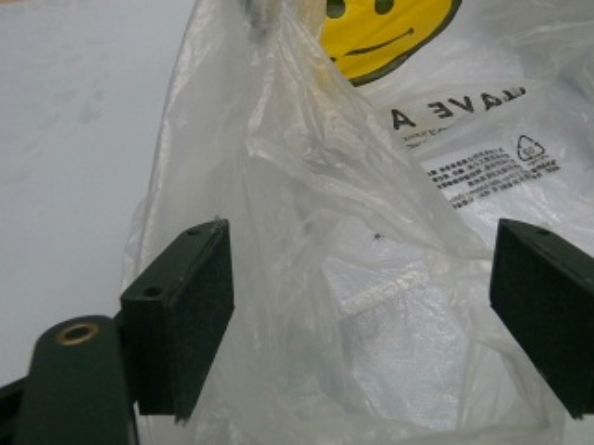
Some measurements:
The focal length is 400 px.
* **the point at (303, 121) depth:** 213 mm
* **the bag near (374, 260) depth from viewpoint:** 180 mm
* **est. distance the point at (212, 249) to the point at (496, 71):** 218 mm
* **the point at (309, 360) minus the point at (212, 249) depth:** 64 mm
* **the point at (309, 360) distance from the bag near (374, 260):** 54 mm
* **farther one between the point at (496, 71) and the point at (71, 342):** the point at (496, 71)
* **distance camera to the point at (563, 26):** 206 mm
